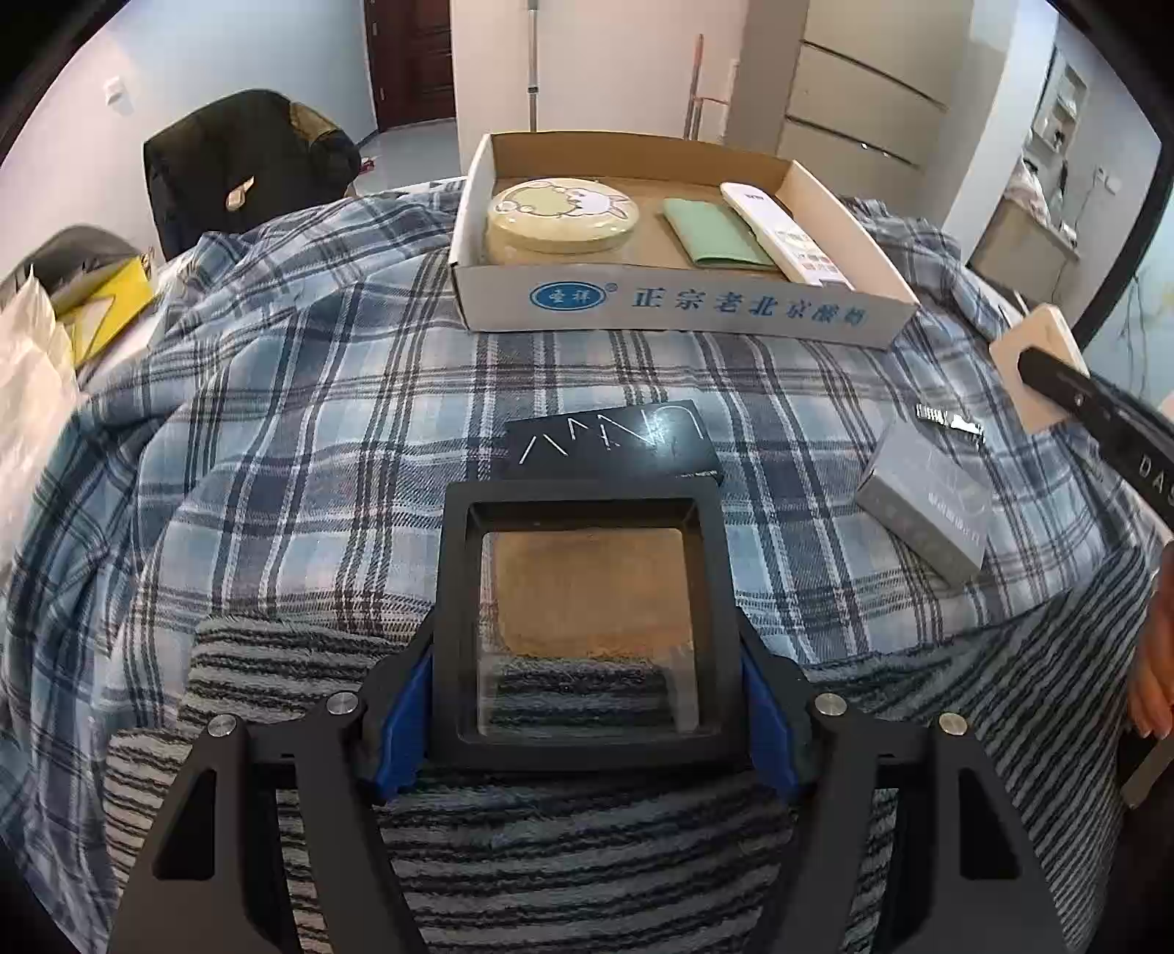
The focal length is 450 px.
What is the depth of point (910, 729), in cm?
6.1
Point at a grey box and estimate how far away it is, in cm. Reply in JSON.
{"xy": [924, 505], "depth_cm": 13.7}
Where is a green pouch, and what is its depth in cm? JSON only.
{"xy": [715, 231], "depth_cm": 23.8}
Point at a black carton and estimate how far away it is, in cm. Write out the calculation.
Location: (608, 439)
Edge pixels: (503, 437), (711, 443)
Size in pixels = √((711 - 503)² + (443 - 437)²) = 208 px
Real size ≈ 6.9 cm
Distance from the camera = focal length × real size / size in pixels = 450 × 6.9 / 208 = 14.9 cm
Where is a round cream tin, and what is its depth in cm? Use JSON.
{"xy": [560, 217], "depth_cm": 16.4}
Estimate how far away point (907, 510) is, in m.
0.140
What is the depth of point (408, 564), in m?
0.137
